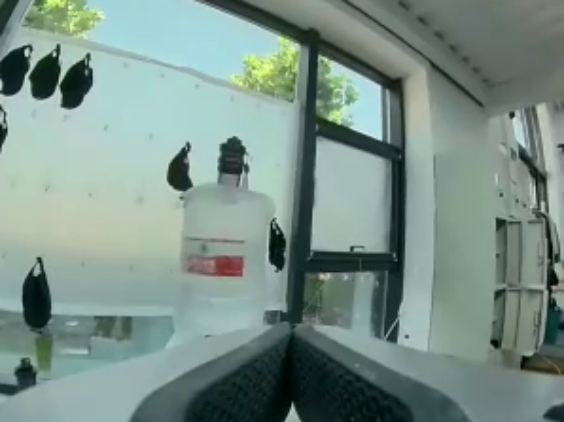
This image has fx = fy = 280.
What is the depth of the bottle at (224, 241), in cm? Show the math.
Actual span: about 23.8 cm
Edges: (182, 238), (267, 246)
Span in pixels = sqrt((267 - 182)^2 + (246 - 238)^2) = 85 px
Depth = focal length * actual span / span in pixels = 280 * 23.8 / 85 = 78.4 cm
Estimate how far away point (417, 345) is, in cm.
171.4
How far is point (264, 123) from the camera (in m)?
1.600
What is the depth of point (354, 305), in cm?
184.1
